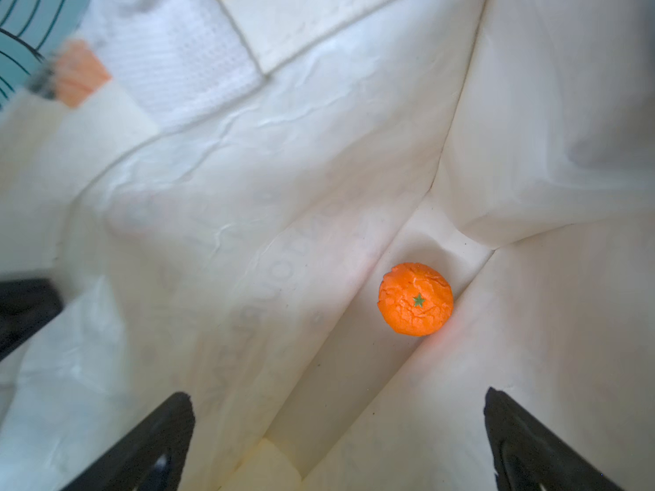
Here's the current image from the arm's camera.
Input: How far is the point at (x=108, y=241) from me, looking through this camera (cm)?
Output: 12.5 cm.
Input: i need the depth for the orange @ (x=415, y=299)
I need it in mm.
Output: 271 mm.
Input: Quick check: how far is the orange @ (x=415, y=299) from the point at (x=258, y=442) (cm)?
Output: 21.4 cm.
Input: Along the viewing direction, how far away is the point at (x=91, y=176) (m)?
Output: 0.108 m.
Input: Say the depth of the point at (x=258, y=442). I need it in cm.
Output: 31.4 cm.
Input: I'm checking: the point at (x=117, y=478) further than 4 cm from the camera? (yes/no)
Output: Yes.
